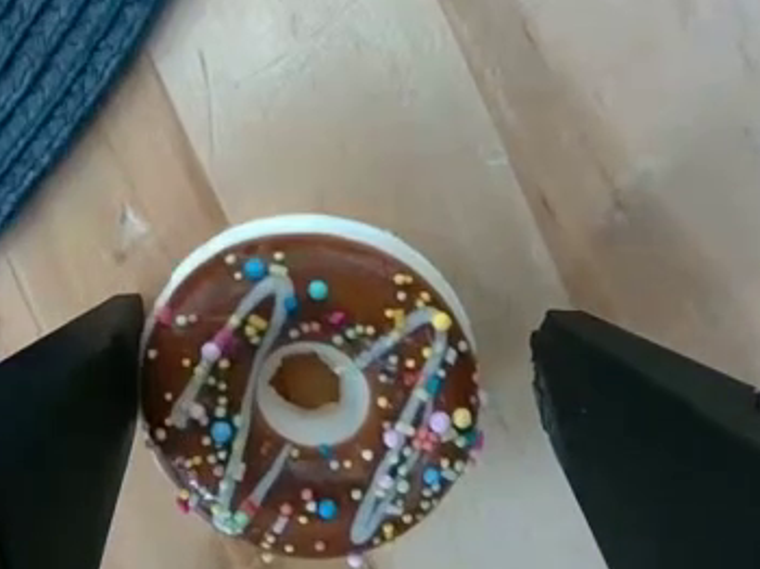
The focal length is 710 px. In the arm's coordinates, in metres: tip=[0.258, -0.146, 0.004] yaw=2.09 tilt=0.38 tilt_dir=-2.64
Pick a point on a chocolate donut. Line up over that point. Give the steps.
Chocolate donut: pixel (313, 385)
Spot straight below the gripper: (346, 331)
Gap right in the picture ≈ -0.006 m
Gap up in the picture ≈ -0.006 m
Picture right, in the arm's axes = (cos(yaw), sin(yaw)) = (cos(2.09), sin(2.09)) = (-0.496, 0.868)
Picture up, in the arm's axes = (-sin(yaw), cos(yaw)) = (-0.868, -0.496)
Move = gap right · picture right + gap up · picture up = -0.006 · (-0.496, 0.868) + (-0.006) · (-0.868, -0.496) = (0.008, -0.002) m
Target = tip + move = (0.258, -0.146) + (0.008, -0.002) = (0.266, -0.148) m
Length of the move = √(0.008² + (-0.002)²) = 0.008 m
Lined up already (within 0.02 m)? 0.008 < 0.02, so yes
